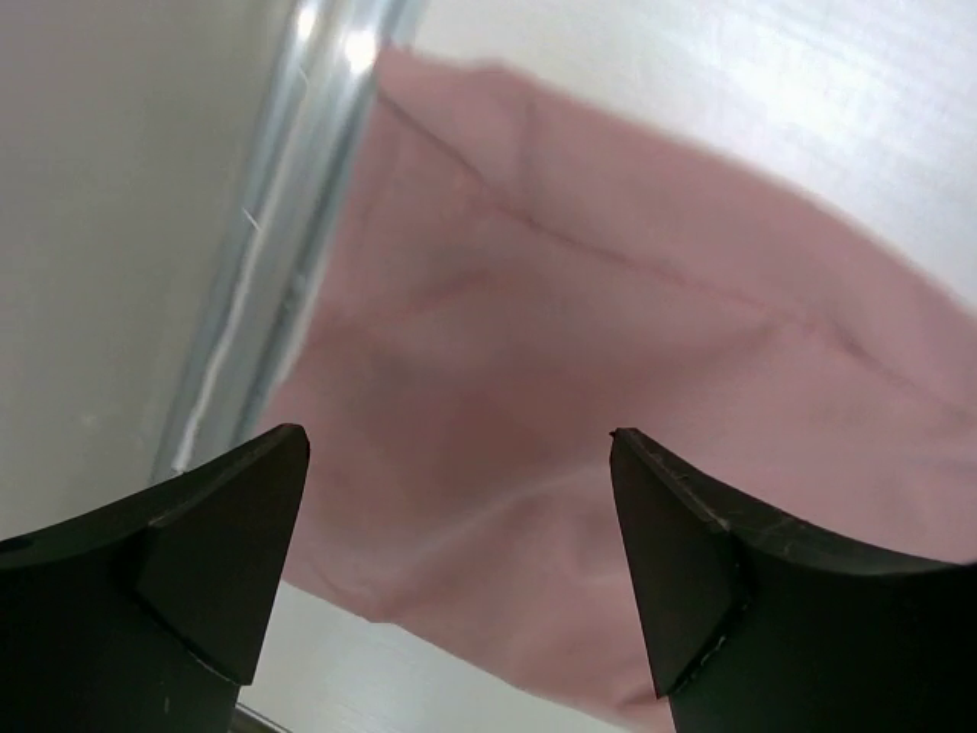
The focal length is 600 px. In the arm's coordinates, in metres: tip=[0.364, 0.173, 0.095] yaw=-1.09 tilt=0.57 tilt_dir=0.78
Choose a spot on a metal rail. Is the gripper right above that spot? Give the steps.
Metal rail: pixel (293, 191)
Spot straight below the gripper: (507, 339)
Gap right in the picture: about -0.087 m
Gap up in the picture: about 0.054 m
Picture right, in the arm's axes = (cos(yaw), sin(yaw)) = (cos(-1.09), sin(-1.09)) = (0.462, -0.887)
Picture up, in the arm's axes = (-sin(yaw), cos(yaw)) = (0.887, 0.462)
Move = gap right * picture right + gap up * picture up = -0.087 * (0.462, -0.887) + 0.054 * (0.887, 0.462) = (0.008, 0.102) m
Goal = tip + move = (0.364, 0.173) + (0.008, 0.102) = (0.372, 0.275) m
Distance to move = sqrt(0.008^2 + 0.102^2) = 0.102 m
Lined up (within 0.02 m)? 0.102 >= 0.02, so no
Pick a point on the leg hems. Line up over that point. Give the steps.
Leg hems: pixel (473, 290)
Spot straight below the gripper: (507, 339)
Gap right in the picture: about -0.014 m
Gap up in the picture: about 0.019 m
Picture right, in the arm's axes = (cos(yaw), sin(yaw)) = (cos(-1.09), sin(-1.09)) = (0.462, -0.887)
Picture up, in the arm's axes = (-sin(yaw), cos(yaw)) = (0.887, 0.462)
Move = gap right * picture right + gap up * picture up = -0.014 * (0.462, -0.887) + 0.019 * (0.887, 0.462) = (0.010, 0.021) m
Goal = tip + move = (0.364, 0.173) + (0.010, 0.021) = (0.374, 0.194) m
Distance to move = sqrt(0.010^2 + 0.021^2) = 0.023 m
Already lined up (within 0.02 m)? 0.023 >= 0.02, so no
